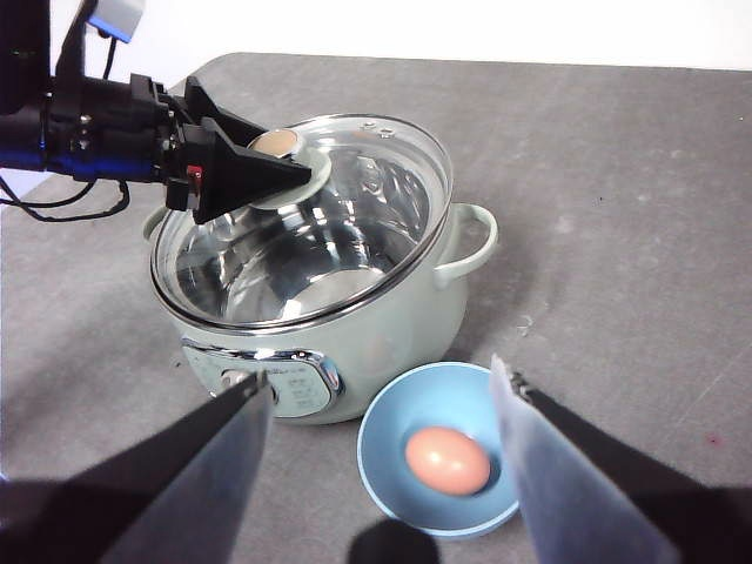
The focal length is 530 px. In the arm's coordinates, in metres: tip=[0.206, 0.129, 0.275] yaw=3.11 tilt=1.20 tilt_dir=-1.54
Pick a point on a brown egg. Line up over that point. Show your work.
Brown egg: at (448, 461)
Spot straight below the gripper: (421, 531)
Offset right in the picture ~ 0.009 m
Offset up in the picture ~ 0.098 m
Picture right, in the arm's axes = (cos(yaw), sin(yaw)) = (cos(3.11), sin(3.11)) = (-1.000, 0.032)
Picture up, in the arm's axes = (-sin(yaw), cos(yaw)) = (-0.032, -1.000)
Move = offset right * picture right + offset up * picture up = 0.009 * (-1.000, 0.032) + 0.098 * (-0.032, -1.000) = (-0.012, -0.098) m
Goal = tip + move = (0.206, 0.129) + (-0.012, -0.098) = (0.194, 0.031) m
Distance to move = sqrt((-0.012)**2 + (-0.098)**2) = 0.099 m
Lined up to begin with (within 0.02 m)? 0.099 >= 0.02, so no
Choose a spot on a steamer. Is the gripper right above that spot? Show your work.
Steamer: at (435, 307)
Spot straight below the gripper: (421, 531)
Offset right in the picture ~ 0.010 m
Offset up in the picture ~ 0.191 m
Picture right, in the arm's axes = (cos(yaw), sin(yaw)) = (cos(3.11), sin(3.11)) = (-1.000, 0.032)
Picture up, in the arm's axes = (-sin(yaw), cos(yaw)) = (-0.032, -1.000)
Move = offset right * picture right + offset up * picture up = 0.010 * (-1.000, 0.032) + 0.191 * (-0.032, -1.000) = (-0.016, -0.191) m
Goal = tip + move = (0.206, 0.129) + (-0.016, -0.191) = (0.190, -0.062) m
Distance to move = sqrt((-0.016)**2 + (-0.191)**2) = 0.192 m
Lined up (within 0.02 m)? 0.192 >= 0.02, so no
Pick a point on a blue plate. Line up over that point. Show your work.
Blue plate: at (383, 423)
Spot straight below the gripper: (421, 531)
Offset right in the picture ~ -0.035 m
Offset up in the picture ~ 0.127 m
Picture right, in the arm's axes = (cos(yaw), sin(yaw)) = (cos(3.11), sin(3.11)) = (-1.000, 0.032)
Picture up, in the arm's axes = (-sin(yaw), cos(yaw)) = (-0.032, -1.000)
Move = offset right * picture right + offset up * picture up = -0.035 * (-1.000, 0.032) + 0.127 * (-0.032, -1.000) = (0.031, -0.128) m
Goal = tip + move = (0.206, 0.129) + (0.031, -0.128) = (0.237, 0.001) m
Distance to move = sqrt(0.031**2 + (-0.128)**2) = 0.132 m
Lined up to begin with (within 0.02 m)? 0.132 >= 0.02, so no
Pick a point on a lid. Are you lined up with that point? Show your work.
Lid: at (341, 225)
Spot straight below the gripper: (421, 531)
Offset right in the picture ~ -0.075 m
Offset up in the picture ~ 0.338 m
Picture right, in the arm's axes = (cos(yaw), sin(yaw)) = (cos(3.11), sin(3.11)) = (-1.000, 0.032)
Picture up, in the arm's axes = (-sin(yaw), cos(yaw)) = (-0.032, -1.000)
Move = offset right * picture right + offset up * picture up = -0.075 * (-1.000, 0.032) + 0.338 * (-0.032, -1.000) = (0.064, -0.340) m
Goal = tip + move = (0.206, 0.129) + (0.064, -0.340) = (0.270, -0.211) m
Distance to move = sqrt(0.064**2 + (-0.340)**2) = 0.346 m
Lined up (within 0.02 m)? 0.346 >= 0.02, so no
